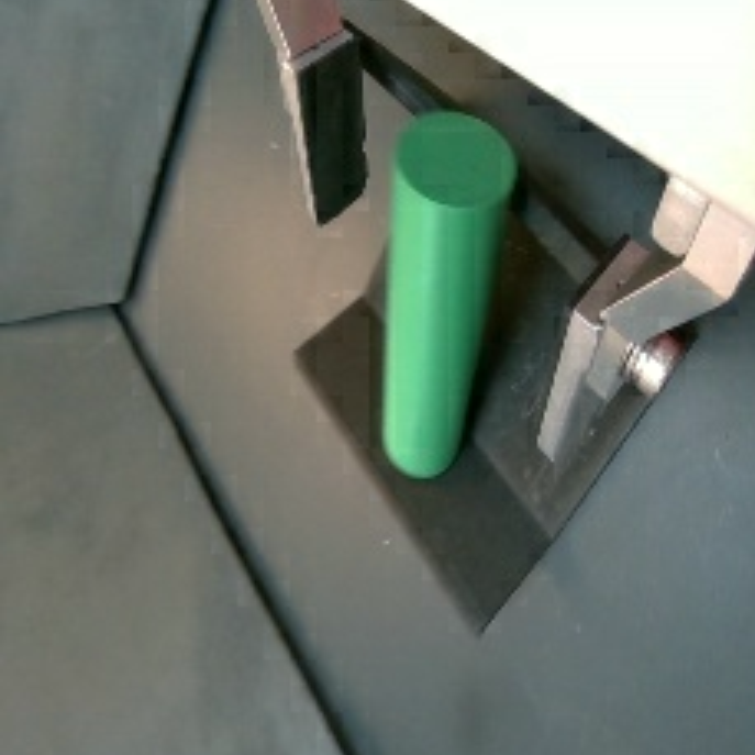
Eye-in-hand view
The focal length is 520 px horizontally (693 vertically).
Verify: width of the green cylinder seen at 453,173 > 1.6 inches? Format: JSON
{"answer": false}
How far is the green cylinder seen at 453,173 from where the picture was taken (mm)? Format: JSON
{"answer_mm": 132}
